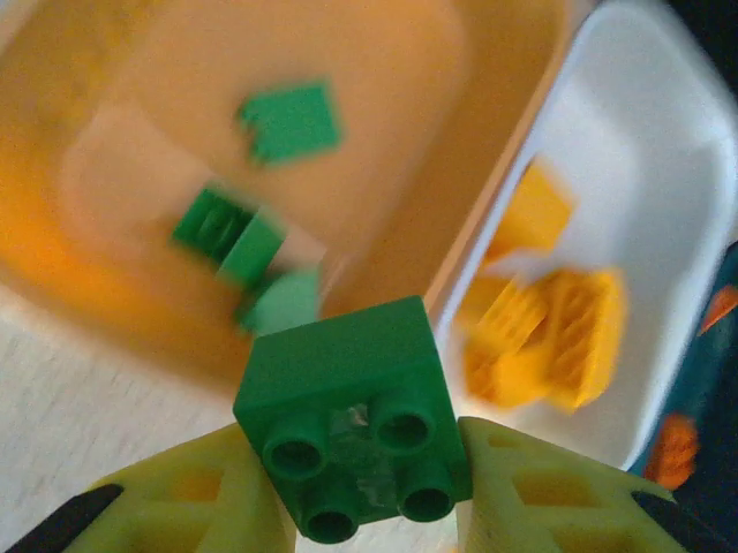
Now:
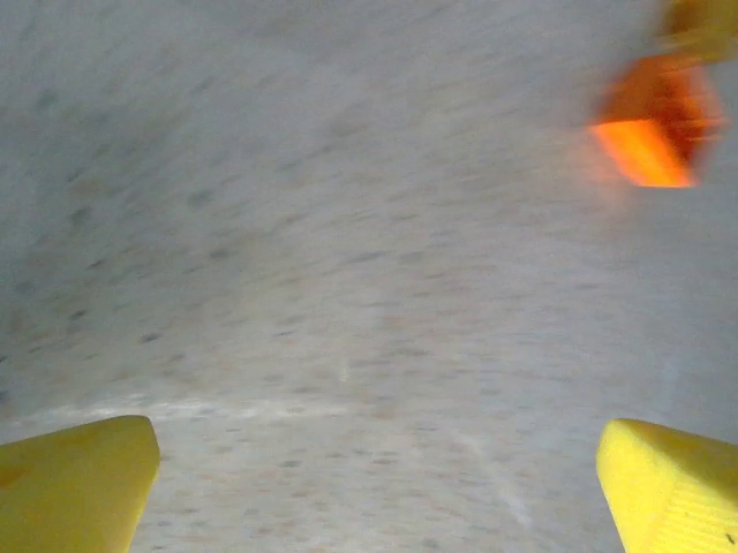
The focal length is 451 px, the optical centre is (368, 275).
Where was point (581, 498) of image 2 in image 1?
out of view
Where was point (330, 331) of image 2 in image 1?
out of view
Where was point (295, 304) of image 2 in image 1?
out of view
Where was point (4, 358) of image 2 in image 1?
out of view
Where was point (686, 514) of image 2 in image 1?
on the gripper
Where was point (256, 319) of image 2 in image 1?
out of view
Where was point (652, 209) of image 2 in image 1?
out of view
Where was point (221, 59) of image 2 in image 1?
out of view
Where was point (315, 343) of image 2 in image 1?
out of view
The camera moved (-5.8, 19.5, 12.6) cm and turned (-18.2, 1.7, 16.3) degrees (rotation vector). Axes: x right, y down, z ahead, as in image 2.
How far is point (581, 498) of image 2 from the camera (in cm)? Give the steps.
In image 1: out of view, so can't triangulate
Estimated depth: about 25.7 cm
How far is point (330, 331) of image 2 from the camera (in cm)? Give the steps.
In image 1: out of view, so can't triangulate
Estimated depth: about 15.1 cm
